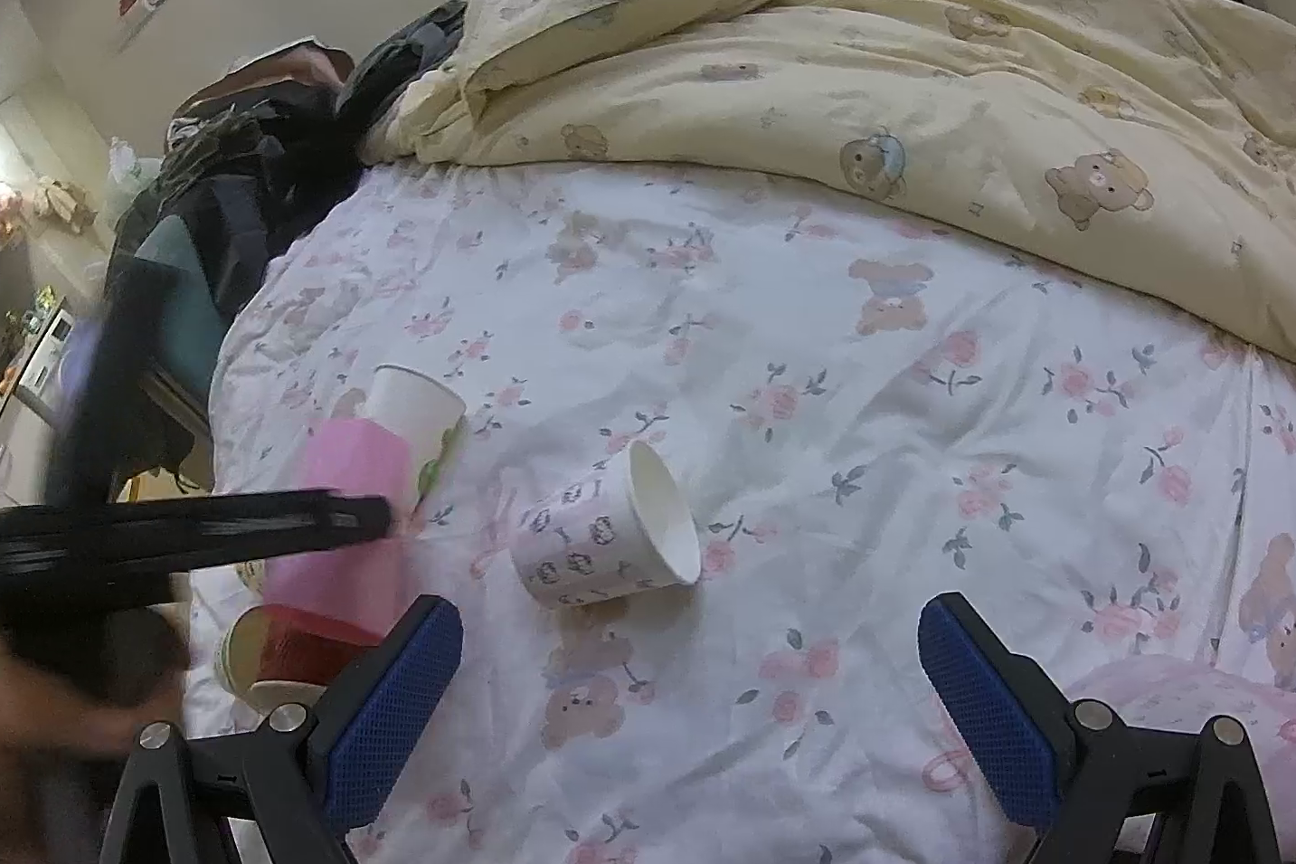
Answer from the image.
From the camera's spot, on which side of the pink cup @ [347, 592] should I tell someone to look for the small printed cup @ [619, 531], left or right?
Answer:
right
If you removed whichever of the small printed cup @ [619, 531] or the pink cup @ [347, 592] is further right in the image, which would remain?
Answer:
the pink cup
